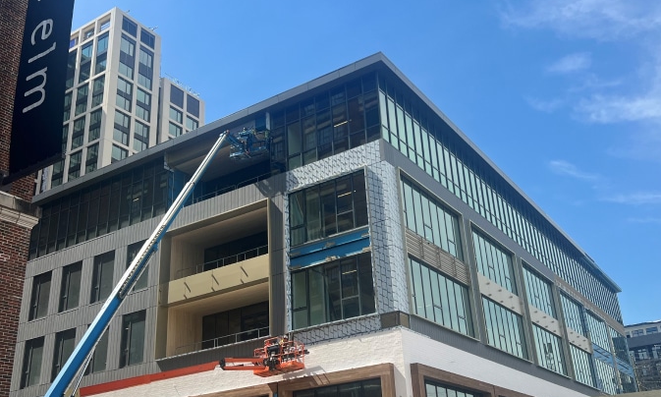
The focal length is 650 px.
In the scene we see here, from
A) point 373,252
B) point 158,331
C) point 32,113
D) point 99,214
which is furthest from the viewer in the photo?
point 99,214

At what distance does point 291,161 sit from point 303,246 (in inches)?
213

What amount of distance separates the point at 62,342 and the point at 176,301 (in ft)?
32.0

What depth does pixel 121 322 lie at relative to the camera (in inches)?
1563

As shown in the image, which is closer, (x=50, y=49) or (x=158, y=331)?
(x=50, y=49)

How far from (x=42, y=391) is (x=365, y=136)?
1035 inches

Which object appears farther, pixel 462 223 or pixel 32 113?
pixel 462 223

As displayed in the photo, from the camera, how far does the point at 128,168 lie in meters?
43.8

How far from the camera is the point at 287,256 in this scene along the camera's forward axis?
3426cm

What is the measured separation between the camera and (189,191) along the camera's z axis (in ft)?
113

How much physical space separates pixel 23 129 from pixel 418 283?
21266 mm

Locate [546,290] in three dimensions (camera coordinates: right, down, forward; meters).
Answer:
(17.76, 7.54, 53.17)

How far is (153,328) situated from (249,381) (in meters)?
8.30

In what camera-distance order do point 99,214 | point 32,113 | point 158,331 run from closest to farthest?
point 32,113 → point 158,331 → point 99,214

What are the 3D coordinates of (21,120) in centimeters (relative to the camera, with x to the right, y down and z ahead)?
(-770, -194, 1633)

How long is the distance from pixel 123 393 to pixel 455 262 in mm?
20608

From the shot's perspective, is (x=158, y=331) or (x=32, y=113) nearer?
(x=32, y=113)

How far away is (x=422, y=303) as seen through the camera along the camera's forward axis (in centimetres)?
3246

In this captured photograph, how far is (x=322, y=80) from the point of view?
3632 centimetres

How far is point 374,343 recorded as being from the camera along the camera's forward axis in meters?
29.7

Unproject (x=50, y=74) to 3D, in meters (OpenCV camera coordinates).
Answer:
(-6.94, -3.08, 16.26)

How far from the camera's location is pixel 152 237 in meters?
30.9

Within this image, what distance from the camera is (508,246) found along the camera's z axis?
46676mm
